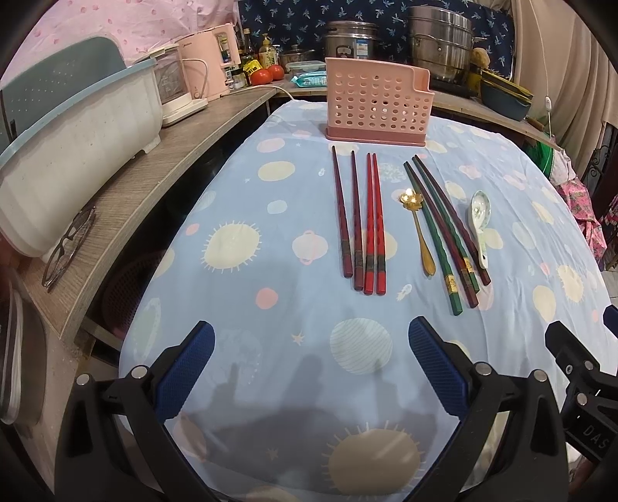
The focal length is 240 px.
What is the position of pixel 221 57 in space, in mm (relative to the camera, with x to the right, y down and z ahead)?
(-269, -586, 505)

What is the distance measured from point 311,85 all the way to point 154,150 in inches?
20.80

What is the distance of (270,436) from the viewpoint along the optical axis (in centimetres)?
12.8

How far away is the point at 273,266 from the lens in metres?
0.220

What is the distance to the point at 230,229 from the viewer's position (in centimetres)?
25.5

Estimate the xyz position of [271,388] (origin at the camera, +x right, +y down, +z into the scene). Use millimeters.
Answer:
(-28, 102, 152)

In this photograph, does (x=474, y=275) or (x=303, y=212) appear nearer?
(x=474, y=275)

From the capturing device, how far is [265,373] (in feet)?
0.523

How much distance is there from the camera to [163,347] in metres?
0.172

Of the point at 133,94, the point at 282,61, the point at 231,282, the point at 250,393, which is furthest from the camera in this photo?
the point at 282,61

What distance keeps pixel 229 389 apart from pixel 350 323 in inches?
4.33

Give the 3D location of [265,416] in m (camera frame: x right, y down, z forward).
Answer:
(-0.032, 0.119, 0.138)

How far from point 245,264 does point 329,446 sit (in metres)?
0.176

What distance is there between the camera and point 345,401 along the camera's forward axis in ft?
0.470

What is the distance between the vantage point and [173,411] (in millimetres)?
60

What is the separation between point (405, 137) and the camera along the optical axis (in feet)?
1.185

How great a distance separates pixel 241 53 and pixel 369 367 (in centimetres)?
129.4

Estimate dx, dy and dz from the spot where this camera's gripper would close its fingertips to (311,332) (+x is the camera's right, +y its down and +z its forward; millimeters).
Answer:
(2, 29, 48)

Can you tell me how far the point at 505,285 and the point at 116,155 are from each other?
1.839 ft

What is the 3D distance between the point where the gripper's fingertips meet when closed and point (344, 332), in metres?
0.062

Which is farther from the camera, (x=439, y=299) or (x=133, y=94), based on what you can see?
(x=133, y=94)

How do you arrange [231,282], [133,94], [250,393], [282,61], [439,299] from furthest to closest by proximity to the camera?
1. [282,61]
2. [133,94]
3. [231,282]
4. [439,299]
5. [250,393]

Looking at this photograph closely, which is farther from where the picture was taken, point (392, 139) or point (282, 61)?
point (282, 61)

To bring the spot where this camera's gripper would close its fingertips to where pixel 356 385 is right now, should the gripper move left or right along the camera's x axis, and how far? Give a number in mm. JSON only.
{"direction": "right", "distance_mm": 34}

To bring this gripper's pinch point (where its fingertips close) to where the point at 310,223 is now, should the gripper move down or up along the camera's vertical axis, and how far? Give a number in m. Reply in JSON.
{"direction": "up", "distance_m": 0.064}

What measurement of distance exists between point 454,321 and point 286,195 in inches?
9.09

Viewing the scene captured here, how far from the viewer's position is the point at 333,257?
0.224 metres
